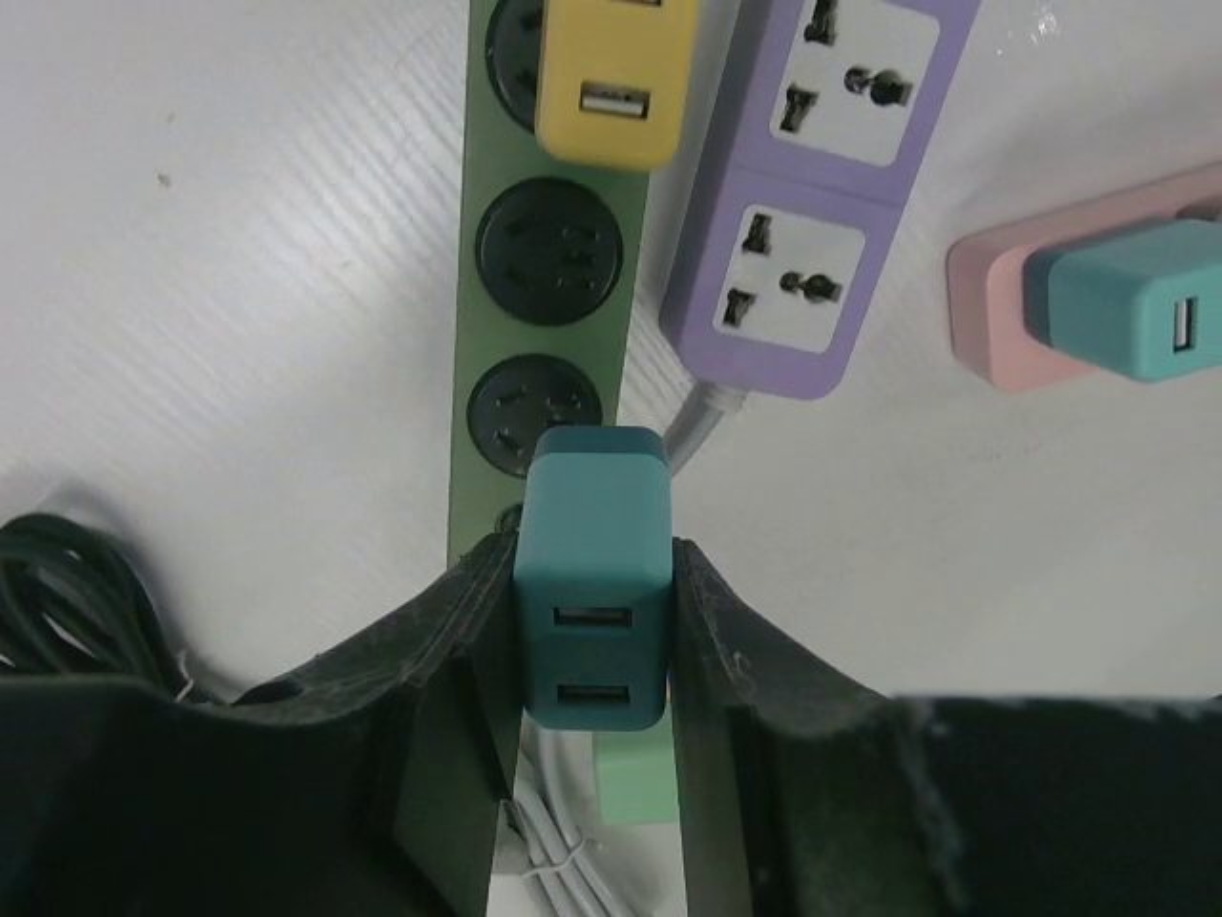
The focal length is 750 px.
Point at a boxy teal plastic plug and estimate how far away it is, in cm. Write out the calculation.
Location: (596, 554)
Opposite edges: (514, 579), (671, 579)
Span in pixels = 671 - 514 = 157 px
True span ≈ 2.4 cm
Depth = focal length × true span / span in pixels = 750 × 2.4 / 157 = 11.5 cm
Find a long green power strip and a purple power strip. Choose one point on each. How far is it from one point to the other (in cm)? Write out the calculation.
Long green power strip: at (503, 153), depth ≈ 17.7 cm
Purple power strip: at (753, 167), depth ≈ 18.2 cm
Gap across the image ≈ 6.0 cm
Depth gap = 18.2 - 17.7 = 0.5 cm
Distance = √(gap across the image² + depth gap²) = √(6.0² + 0.5²) = 6.0 cm
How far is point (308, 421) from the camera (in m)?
0.231
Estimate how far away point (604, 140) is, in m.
0.134
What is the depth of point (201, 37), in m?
0.185
